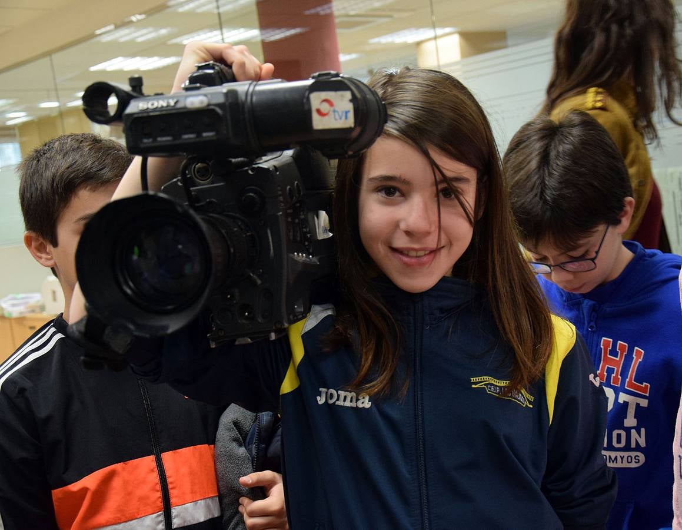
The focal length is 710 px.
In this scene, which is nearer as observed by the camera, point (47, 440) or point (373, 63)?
point (47, 440)

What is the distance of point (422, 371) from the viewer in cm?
90

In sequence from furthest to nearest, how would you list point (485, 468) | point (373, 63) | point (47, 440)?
point (373, 63) > point (47, 440) > point (485, 468)

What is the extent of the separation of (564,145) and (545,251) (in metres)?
0.21

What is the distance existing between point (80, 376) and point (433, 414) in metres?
0.58

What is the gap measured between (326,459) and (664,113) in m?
1.51

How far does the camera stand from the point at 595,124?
4.52 feet

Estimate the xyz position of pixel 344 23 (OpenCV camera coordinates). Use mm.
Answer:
(13, -895, 2613)

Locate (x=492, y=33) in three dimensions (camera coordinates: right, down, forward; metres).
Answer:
(0.48, -0.73, 2.22)

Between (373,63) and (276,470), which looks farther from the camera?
(373,63)

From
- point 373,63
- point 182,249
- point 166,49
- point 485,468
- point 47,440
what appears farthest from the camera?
point 166,49

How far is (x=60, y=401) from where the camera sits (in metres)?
1.07

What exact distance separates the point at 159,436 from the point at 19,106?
285 cm

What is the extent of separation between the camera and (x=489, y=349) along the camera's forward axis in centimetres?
92

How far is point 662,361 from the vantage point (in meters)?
1.18

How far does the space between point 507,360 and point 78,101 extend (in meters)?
2.97

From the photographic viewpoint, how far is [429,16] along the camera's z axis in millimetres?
2381

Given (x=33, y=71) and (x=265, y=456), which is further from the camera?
(x=33, y=71)

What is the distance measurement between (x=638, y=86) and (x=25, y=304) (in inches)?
121

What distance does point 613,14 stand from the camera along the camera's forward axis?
5.28 ft

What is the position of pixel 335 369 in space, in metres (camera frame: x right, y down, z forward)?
(-0.01, 0.13, 0.90)

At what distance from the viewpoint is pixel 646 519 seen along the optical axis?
1.17m

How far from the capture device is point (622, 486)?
1.19m
